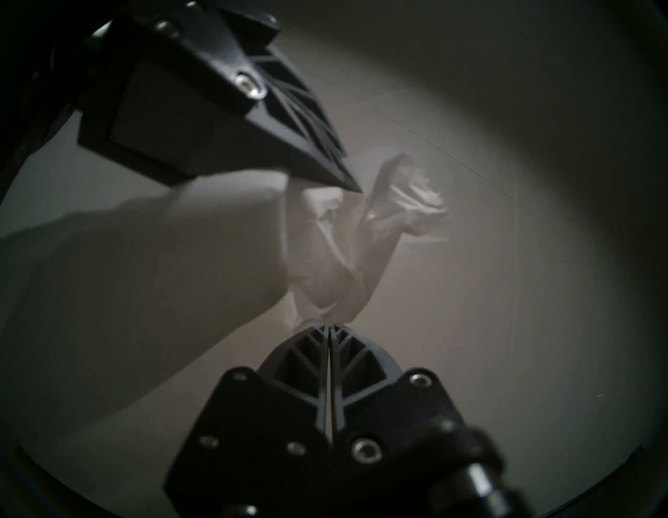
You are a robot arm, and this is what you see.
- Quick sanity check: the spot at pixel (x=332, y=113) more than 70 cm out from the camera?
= no
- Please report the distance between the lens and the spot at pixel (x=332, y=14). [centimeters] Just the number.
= 52.7
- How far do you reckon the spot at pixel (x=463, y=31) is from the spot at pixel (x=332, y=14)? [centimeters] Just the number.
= 32.0
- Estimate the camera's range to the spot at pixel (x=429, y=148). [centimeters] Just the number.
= 38.5
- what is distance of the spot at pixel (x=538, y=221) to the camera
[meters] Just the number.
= 0.365
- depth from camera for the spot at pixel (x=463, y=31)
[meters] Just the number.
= 0.492
